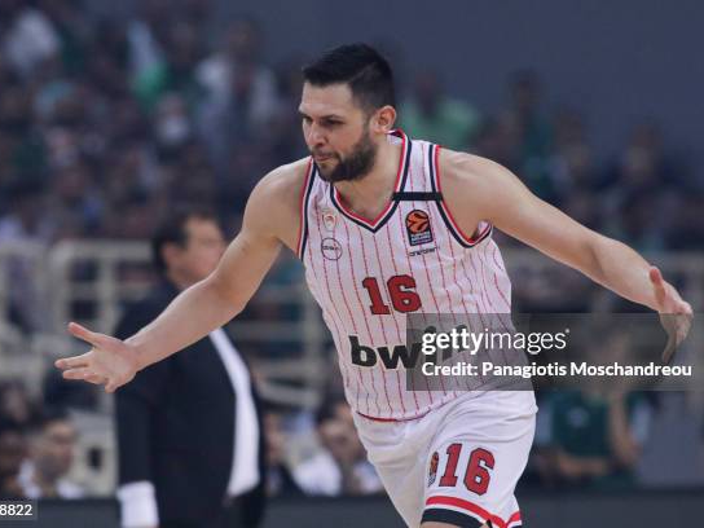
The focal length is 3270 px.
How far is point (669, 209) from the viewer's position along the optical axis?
28999 mm

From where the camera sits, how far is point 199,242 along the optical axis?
1572 centimetres

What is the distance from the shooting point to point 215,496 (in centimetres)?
1504

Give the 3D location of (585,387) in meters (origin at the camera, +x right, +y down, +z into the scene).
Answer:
(1.43, 0.76, 20.07)

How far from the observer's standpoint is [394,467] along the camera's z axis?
12.6m

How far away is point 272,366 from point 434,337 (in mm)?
13069

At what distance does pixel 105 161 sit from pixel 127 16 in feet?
15.0

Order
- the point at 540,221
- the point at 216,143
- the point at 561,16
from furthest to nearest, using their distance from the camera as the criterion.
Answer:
the point at 561,16 → the point at 216,143 → the point at 540,221

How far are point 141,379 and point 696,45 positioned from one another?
18.5m

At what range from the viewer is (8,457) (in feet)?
54.3

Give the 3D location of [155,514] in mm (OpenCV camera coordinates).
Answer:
(-887, 1133, 14808)

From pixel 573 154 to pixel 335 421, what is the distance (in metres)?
10.0

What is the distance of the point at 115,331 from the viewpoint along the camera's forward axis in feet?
50.1

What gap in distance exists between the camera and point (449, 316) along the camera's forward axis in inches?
480

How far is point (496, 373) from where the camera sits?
1235cm

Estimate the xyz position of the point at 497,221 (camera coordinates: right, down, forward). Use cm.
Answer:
(53, -15, 1189)

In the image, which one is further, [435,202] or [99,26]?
[99,26]

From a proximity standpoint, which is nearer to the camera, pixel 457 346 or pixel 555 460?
pixel 457 346

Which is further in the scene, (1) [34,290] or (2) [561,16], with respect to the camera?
(2) [561,16]

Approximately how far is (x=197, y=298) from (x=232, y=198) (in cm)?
1414

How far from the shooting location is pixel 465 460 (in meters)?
11.7

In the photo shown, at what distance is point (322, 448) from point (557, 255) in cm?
837

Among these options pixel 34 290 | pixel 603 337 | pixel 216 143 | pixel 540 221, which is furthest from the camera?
pixel 216 143
